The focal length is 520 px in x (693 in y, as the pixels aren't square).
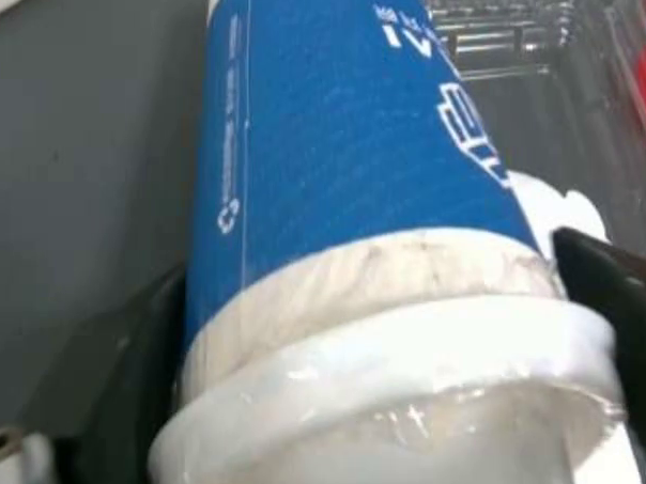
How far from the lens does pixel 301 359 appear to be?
81mm

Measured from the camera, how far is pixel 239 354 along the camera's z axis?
9.3cm

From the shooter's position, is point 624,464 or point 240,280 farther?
point 624,464

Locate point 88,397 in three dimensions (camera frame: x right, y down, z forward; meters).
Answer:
(-0.041, 0.020, 0.091)

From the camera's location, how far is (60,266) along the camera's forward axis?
15.1cm

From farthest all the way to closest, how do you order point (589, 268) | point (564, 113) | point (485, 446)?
1. point (564, 113)
2. point (589, 268)
3. point (485, 446)

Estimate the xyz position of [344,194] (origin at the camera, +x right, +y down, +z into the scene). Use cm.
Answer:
(0.4, -0.7, 9.8)

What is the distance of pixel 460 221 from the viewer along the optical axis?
0.095m

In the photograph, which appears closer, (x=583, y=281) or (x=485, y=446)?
(x=485, y=446)

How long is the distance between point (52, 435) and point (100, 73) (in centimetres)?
11.6

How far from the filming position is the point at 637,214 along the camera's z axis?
19.2 centimetres

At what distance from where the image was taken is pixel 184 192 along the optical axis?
168 mm

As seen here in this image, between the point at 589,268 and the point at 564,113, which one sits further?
the point at 564,113

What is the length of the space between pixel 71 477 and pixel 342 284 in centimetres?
5.0

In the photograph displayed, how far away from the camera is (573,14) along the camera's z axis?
0.216m

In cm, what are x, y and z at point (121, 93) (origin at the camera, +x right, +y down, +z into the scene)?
(-6.7, -3.7, 17.4)

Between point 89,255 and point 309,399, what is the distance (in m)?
0.102

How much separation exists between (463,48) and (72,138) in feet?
0.468

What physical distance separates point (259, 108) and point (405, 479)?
0.067 metres

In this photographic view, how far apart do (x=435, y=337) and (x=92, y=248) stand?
0.378ft

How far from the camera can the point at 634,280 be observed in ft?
0.340

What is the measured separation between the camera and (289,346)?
82 mm

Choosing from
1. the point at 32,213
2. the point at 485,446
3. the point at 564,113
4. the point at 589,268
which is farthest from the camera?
the point at 564,113
